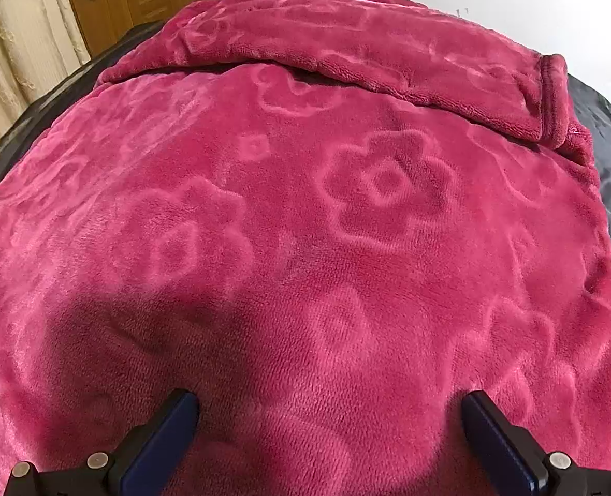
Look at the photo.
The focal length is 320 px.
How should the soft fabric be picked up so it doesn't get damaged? Pinch a loose fold gently and lift it slowly so the pile and hem don't snag or get pulled.
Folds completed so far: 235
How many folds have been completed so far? 235 folds have been completed so far.
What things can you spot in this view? Plush fabric, gripper fingers, dark material underneath, pale curtain, white wall
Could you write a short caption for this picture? A gripper hovers over plush, patterned fabric with its top edge folded over.
Looking at this photo, what's the depth of the point at (304, 247)? No need to be exact. About 0.15m.
Please tell me the depth of point (270, 380) as seen from the camera. No need to be exact. About 0.12m.
